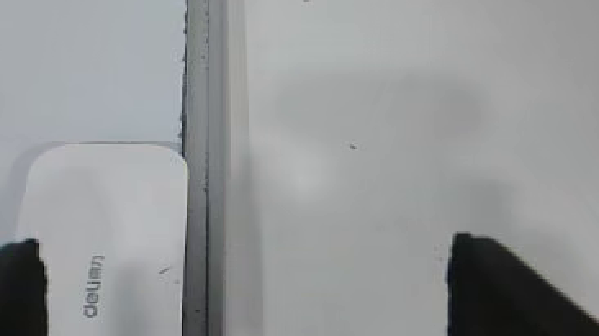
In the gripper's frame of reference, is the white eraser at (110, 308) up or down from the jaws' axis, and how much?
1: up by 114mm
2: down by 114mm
2
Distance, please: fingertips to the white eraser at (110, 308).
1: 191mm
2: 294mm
1
